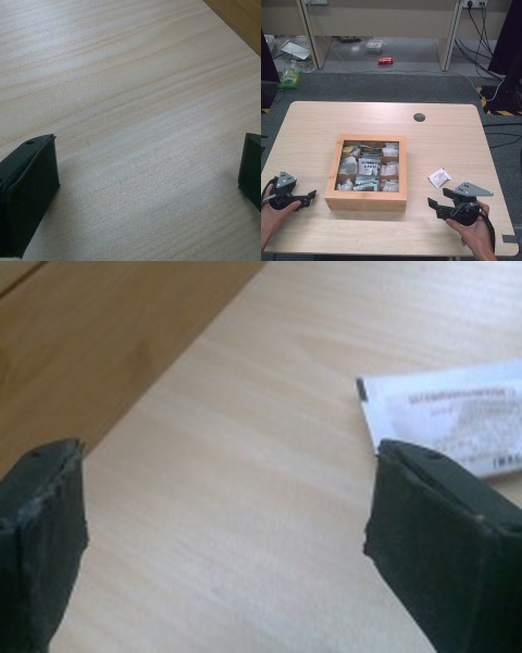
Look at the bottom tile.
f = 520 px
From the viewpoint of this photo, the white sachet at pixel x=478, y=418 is 18.4 cm away.
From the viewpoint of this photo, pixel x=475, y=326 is 22.2 cm away.
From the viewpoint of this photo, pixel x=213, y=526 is 17.3 cm away.
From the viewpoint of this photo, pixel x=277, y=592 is 16.0 cm away.
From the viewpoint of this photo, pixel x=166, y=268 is 18.9 cm away.
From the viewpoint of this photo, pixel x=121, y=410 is 19.9 cm away.
